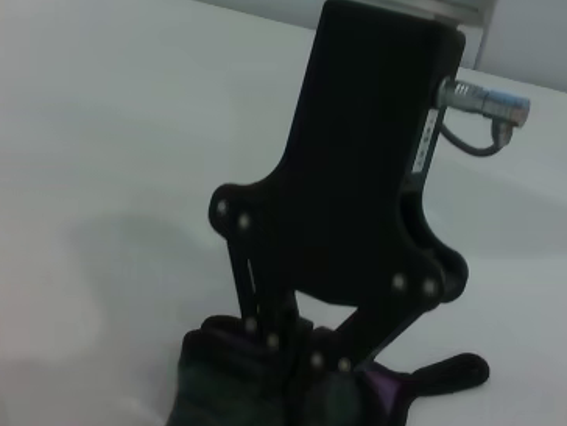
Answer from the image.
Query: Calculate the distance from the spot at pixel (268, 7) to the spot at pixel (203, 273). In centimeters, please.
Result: 51.5 cm
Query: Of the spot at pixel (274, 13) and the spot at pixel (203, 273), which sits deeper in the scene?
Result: the spot at pixel (274, 13)
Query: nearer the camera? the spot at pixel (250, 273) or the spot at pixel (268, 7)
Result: the spot at pixel (250, 273)
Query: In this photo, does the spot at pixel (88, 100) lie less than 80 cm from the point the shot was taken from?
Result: yes
